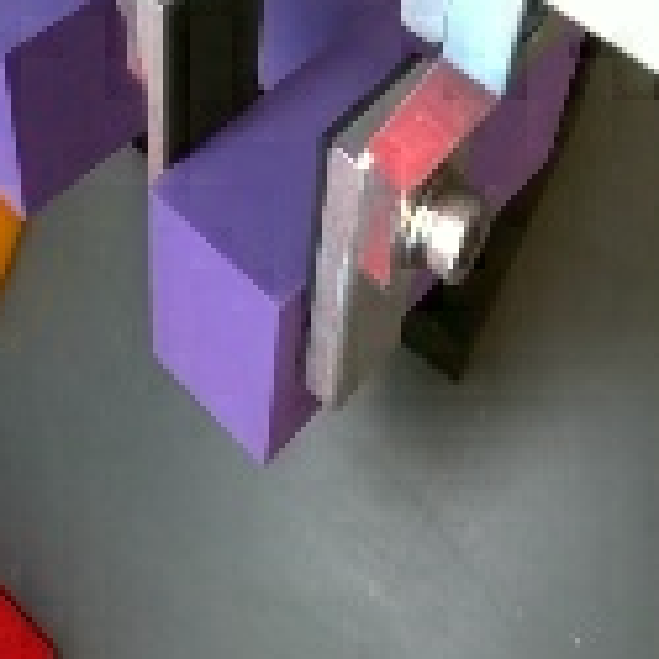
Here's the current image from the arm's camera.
Are the camera and the spot at pixel (556, 282) separated by more than 10 centimeters?
Answer: Yes.
Tell me the distance from the camera to the purple prong located at (234, 287).
Answer: Around 13.9 centimeters.
What's the camera depth reading for the spot at pixel (218, 113)?
Answer: Around 15.4 centimeters.
